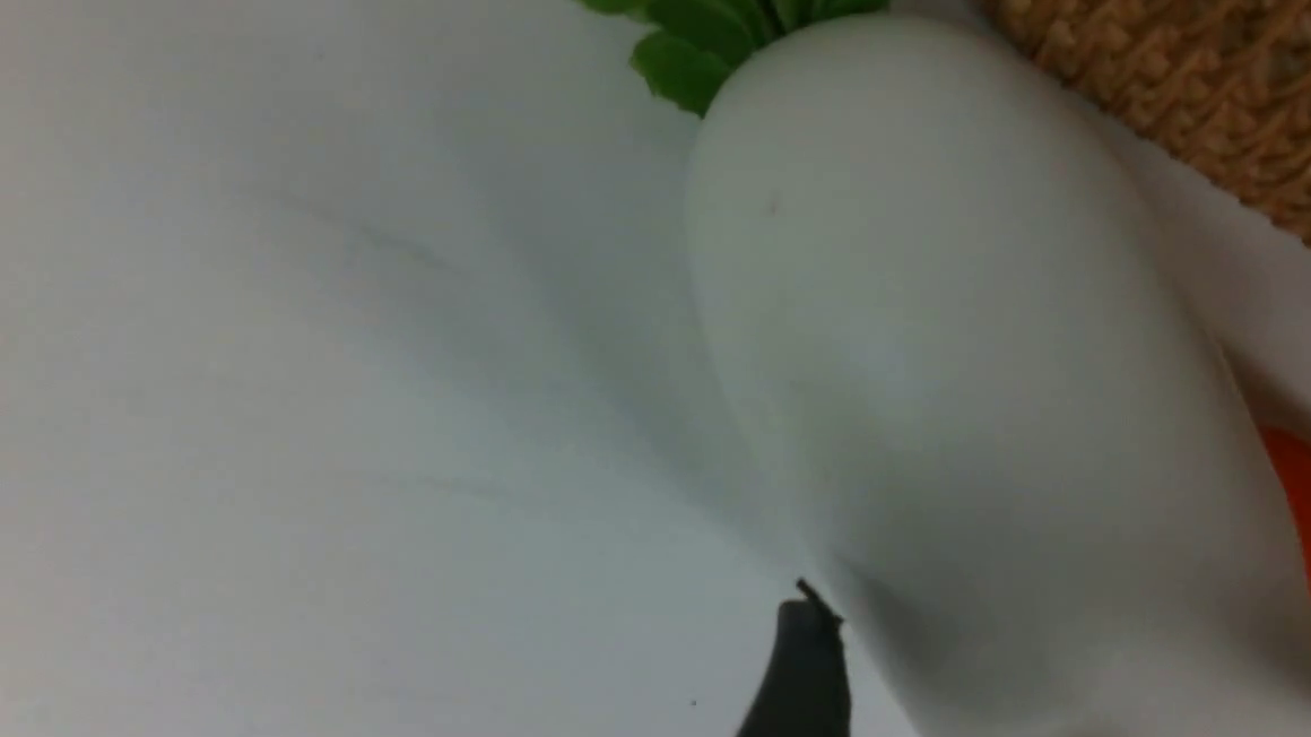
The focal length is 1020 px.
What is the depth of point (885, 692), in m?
0.160
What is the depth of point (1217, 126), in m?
0.138
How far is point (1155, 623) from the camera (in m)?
0.112
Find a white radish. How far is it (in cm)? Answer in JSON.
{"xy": [962, 339], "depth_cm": 11.5}
